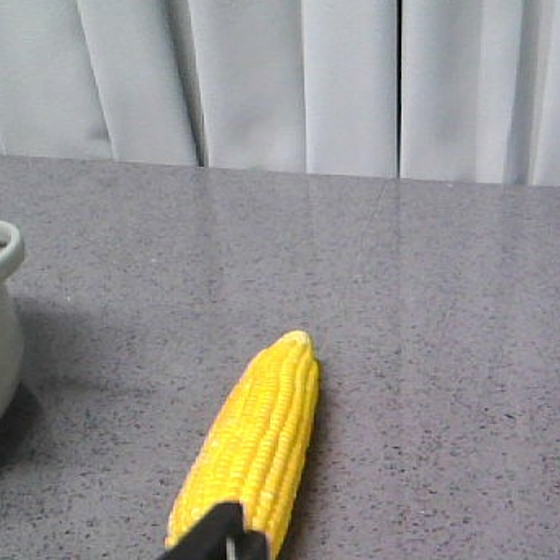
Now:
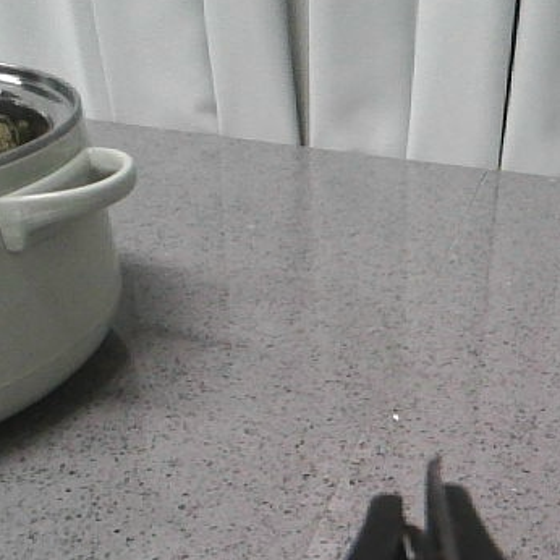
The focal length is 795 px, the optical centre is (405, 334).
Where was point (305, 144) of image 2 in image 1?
[203, 165]
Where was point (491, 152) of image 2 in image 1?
[389, 161]
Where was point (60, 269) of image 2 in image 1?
out of view
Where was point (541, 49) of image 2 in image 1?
[426, 60]
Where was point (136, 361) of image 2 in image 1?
[47, 418]
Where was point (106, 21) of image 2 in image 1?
out of view
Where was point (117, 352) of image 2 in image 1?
[26, 410]
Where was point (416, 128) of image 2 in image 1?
[314, 142]
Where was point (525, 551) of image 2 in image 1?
out of view
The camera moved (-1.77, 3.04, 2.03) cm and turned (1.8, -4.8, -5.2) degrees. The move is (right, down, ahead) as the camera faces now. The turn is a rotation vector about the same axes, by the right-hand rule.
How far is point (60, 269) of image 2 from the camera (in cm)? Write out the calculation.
In image 1: out of view, so can't triangulate
Estimated depth ~ 37.6 cm
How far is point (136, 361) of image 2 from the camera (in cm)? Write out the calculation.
In image 1: (47, 418)
Lens distortion: small
Without the rotation = (47, 418) rotated by (-1.8, 4.8, 5.2) degrees = (116, 411)
Shift in y = 411 - 361 = 50 px
Pixels from centre = 411 - 334 = 77 px
Depth = (focal length * move down - pixels from centre * move ahead) / shift = (795 * 3.04 - 77 * 2.03) / 50 = (2416.8 - 156.31) / 50 = 2260.49 / 50 = 45.2 cm
